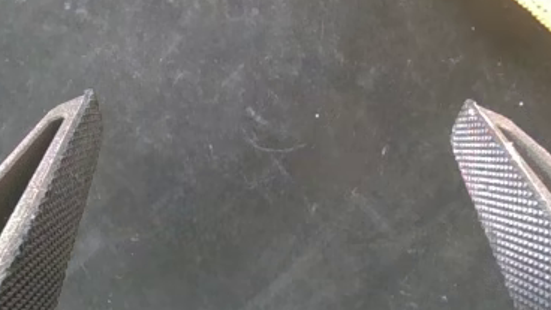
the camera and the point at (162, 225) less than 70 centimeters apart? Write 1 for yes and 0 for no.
1

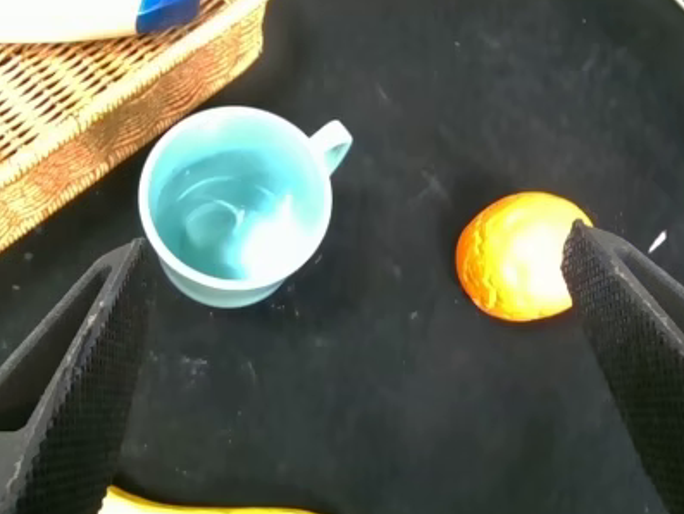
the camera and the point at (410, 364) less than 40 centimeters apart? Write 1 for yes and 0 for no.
1

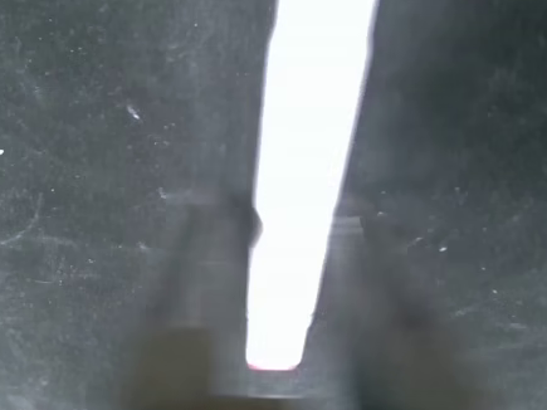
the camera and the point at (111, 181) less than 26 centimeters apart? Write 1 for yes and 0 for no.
1

